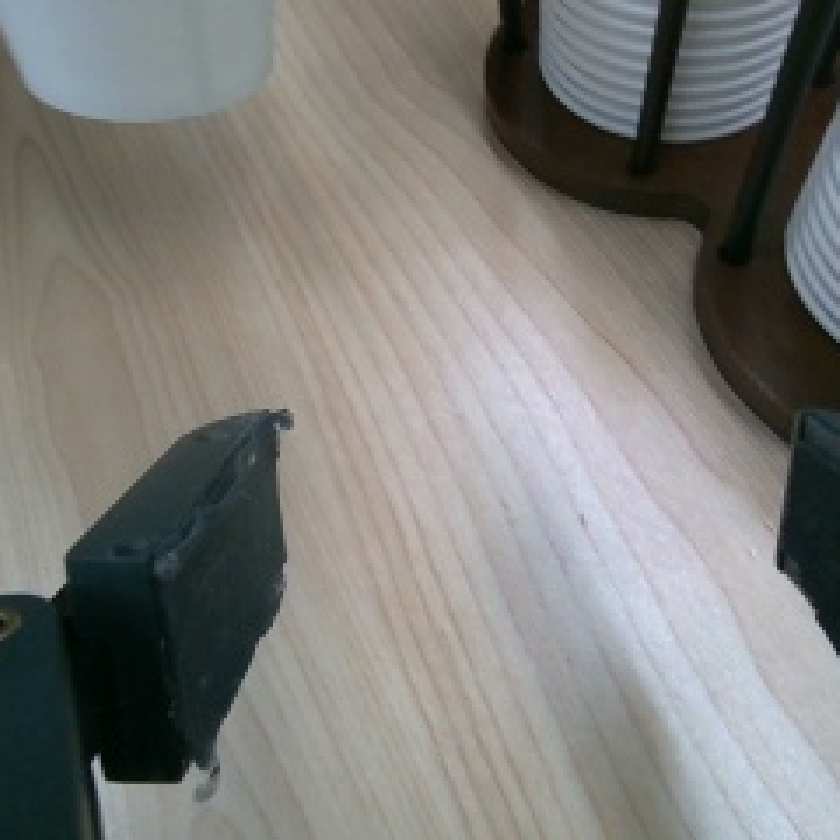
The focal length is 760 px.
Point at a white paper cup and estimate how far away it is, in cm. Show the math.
Position in the image: (124, 61)
Endpoints: (15, 61), (271, 61)
Apparent size = 271 - 15 = 256 px
Real size: about 5.0 cm
Distance = focal length * real size / apparent size = 760 * 5.0 / 256 = 14.8 cm
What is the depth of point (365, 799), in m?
0.15
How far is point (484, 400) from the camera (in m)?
0.19
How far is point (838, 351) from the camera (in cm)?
17.5
